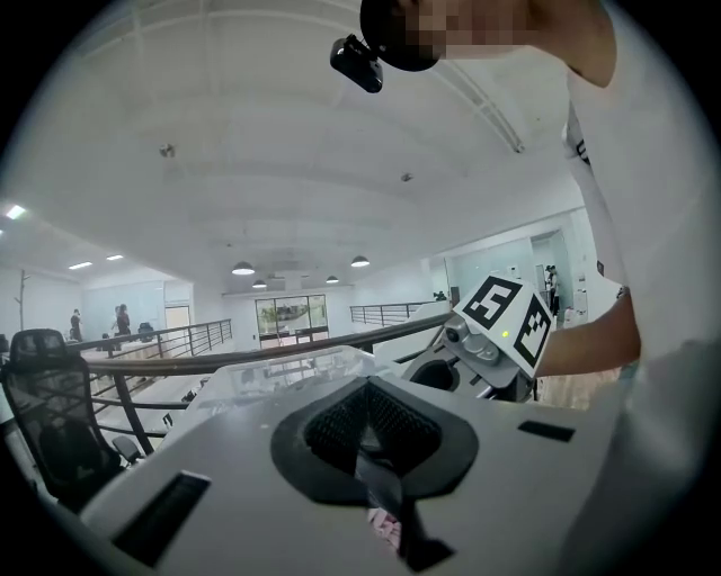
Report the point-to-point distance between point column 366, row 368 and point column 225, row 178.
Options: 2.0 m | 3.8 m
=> 3.8 m
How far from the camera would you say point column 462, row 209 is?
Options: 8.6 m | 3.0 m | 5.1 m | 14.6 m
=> 3.0 m
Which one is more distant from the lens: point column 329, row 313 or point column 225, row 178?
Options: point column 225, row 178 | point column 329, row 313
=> point column 329, row 313
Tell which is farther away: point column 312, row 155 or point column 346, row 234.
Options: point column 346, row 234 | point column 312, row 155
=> point column 346, row 234
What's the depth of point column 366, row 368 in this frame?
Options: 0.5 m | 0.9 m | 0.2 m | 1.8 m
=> 0.5 m
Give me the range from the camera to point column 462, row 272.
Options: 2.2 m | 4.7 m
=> 4.7 m
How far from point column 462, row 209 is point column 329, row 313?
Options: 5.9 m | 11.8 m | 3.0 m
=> 5.9 m
